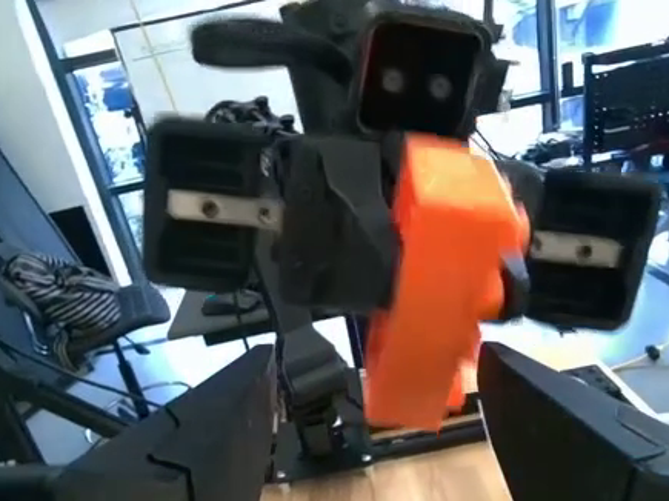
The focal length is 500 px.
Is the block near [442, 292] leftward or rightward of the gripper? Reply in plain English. In this image, the block near [442, 292] sits on the gripper's right.
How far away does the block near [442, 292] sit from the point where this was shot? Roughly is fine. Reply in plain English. The distance between the lens and the block near [442, 292] is 4 inches.
